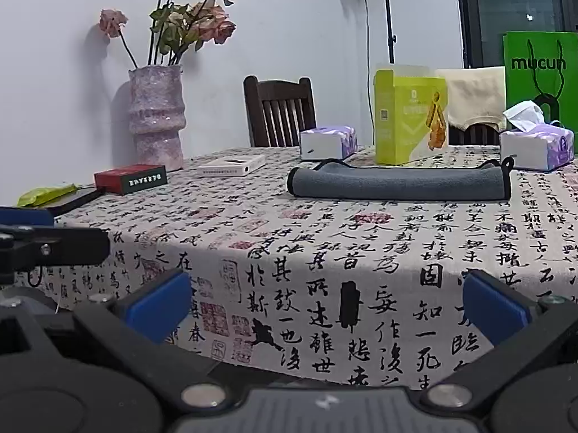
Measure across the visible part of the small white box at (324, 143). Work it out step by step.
Real size: about 12.9 cm
Opposite edges: (300, 145), (356, 142)
Size in pixels = sqrt((356 - 300)^2 + (145 - 142)^2) = 56 px
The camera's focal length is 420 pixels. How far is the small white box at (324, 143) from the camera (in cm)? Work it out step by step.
Distance from the camera = focal length * real size / size in pixels = 420 * 12.9 / 56 = 96.8 cm
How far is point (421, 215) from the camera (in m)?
0.455
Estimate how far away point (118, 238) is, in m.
0.449
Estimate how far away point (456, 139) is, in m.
1.740
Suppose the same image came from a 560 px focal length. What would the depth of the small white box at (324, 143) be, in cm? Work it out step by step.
Distance from the camera = focal length * real size / size in pixels = 560 * 12.9 / 56 = 129.0 cm
